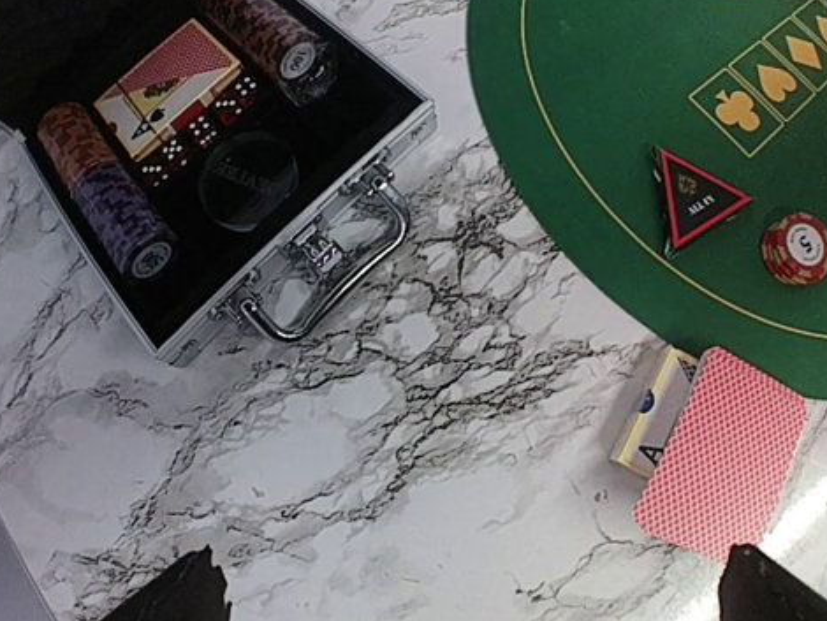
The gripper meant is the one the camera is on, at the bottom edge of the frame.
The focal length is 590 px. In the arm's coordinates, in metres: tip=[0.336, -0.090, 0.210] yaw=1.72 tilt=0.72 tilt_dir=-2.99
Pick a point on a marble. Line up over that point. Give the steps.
Marble: pixel (396, 482)
Going straight down, the gripper lands at: (473, 502)
Offset right in the picture ~ -0.039 m
Offset up in the picture ~ 0.011 m
Picture right, in the arm's axes = (cos(yaw), sin(yaw)) = (cos(1.72), sin(1.72)) = (-0.149, 0.989)
Picture up, in the arm's axes = (-sin(yaw), cos(yaw)) = (-0.989, -0.149)
Move = offset right * picture right + offset up * picture up = -0.039 * (-0.149, 0.989) + 0.011 * (-0.989, -0.149) = (-0.005, -0.040) m
New position = tip + move = (0.336, -0.090) + (-0.005, -0.040) = (0.331, -0.130) m
Length of the move = sqrt((-0.005)**2 + (-0.040)**2) = 0.040 m
Already lined up (within 0.02 m)? 0.040 >= 0.02, so no
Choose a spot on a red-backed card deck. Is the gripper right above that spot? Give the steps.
Red-backed card deck: pixel (713, 491)
Going straight down, the gripper lands at: (473, 502)
Offset right in the picture ~ 0.114 m
Offset up in the picture ~ 0.001 m
Picture right, in the arm's axes = (cos(yaw), sin(yaw)) = (cos(1.72), sin(1.72)) = (-0.149, 0.989)
Picture up, in the arm's axes = (-sin(yaw), cos(yaw)) = (-0.989, -0.149)
Move = offset right * picture right + offset up * picture up = 0.114 * (-0.149, 0.989) + 0.001 * (-0.989, -0.149) = (-0.018, 0.113) m
New position = tip + move = (0.336, -0.090) + (-0.018, 0.113) = (0.318, 0.023) m
Length of the move = sqrt((-0.018)**2 + 0.113**2) = 0.114 m
Lined up (within 0.02 m)? 0.114 >= 0.02, so no
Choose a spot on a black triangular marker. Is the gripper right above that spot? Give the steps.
Black triangular marker: pixel (702, 201)
Going straight down, the gripper lands at: (473, 502)
Offset right in the picture ~ 0.135 m
Offset up in the picture ~ 0.159 m
Picture right, in the arm's axes = (cos(yaw), sin(yaw)) = (cos(1.72), sin(1.72)) = (-0.149, 0.989)
Picture up, in the arm's axes = (-sin(yaw), cos(yaw)) = (-0.989, -0.149)
Move = offset right * picture right + offset up * picture up = 0.135 * (-0.149, 0.989) + 0.159 * (-0.989, -0.149) = (-0.177, 0.110) m
New position = tip + move = (0.336, -0.090) + (-0.177, 0.110) = (0.159, 0.020) m
Length of the move = sqrt((-0.177)**2 + 0.110**2) = 0.208 m
Lined up (within 0.02 m)? 0.208 >= 0.02, so no
